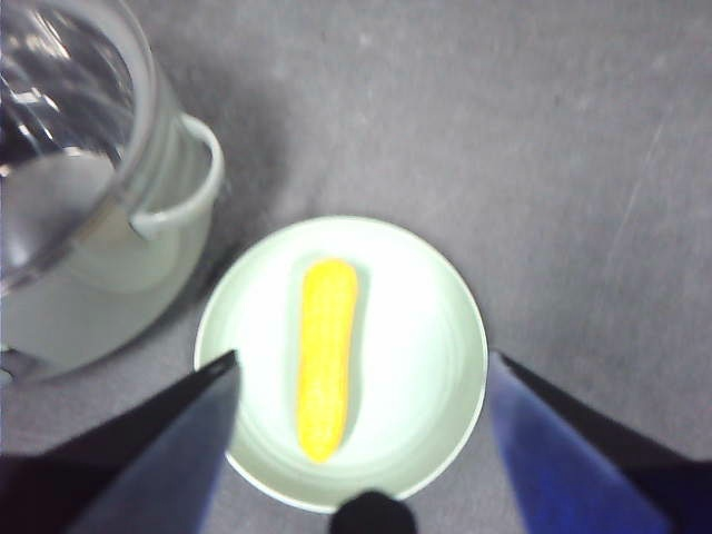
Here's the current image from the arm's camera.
Prompt: Measure the sideways offset of the corn at (324, 356) from the jaws. Answer in mm.
Response: left: 26 millimetres

